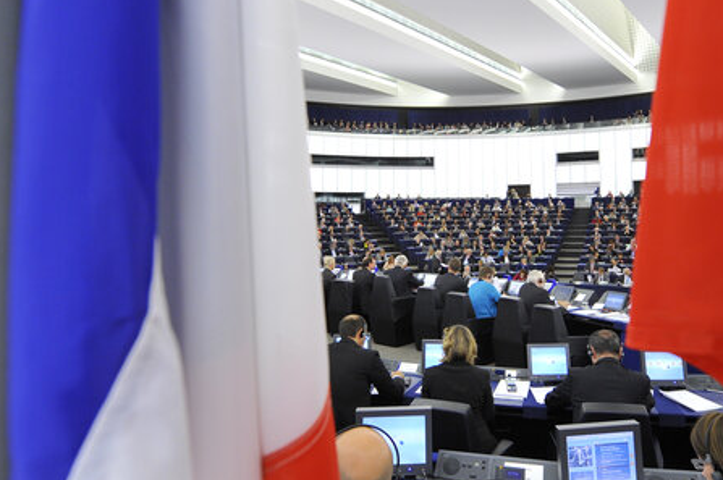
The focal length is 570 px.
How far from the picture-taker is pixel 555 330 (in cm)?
621

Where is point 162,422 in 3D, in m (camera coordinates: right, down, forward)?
(-0.17, 0.16, 0.54)

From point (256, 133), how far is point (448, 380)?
144 inches

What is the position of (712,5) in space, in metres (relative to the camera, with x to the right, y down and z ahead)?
(0.31, -0.21, 0.46)

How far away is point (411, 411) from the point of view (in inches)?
121

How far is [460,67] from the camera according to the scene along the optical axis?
62.0 ft

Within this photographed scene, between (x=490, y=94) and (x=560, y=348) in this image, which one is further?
(x=490, y=94)

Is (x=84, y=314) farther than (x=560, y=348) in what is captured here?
No

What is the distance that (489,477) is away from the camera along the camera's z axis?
115 inches

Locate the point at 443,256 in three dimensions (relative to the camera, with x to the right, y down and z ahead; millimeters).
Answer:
(2347, 440, 15582)

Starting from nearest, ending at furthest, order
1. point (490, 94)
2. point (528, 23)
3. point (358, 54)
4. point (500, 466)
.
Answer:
point (500, 466), point (528, 23), point (358, 54), point (490, 94)

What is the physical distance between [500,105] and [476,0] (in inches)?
498

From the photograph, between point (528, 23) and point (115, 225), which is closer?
point (115, 225)

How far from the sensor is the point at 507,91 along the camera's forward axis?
23.5 metres

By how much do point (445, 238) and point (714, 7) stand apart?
17304 millimetres

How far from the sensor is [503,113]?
24.5 m

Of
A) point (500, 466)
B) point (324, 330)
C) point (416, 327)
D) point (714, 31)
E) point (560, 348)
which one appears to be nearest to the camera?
point (714, 31)

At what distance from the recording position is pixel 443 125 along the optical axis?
25327 millimetres

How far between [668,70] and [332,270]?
921cm

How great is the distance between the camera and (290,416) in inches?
24.1

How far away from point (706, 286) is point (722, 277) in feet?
0.05

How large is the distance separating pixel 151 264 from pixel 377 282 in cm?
831

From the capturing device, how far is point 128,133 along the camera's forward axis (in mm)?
520
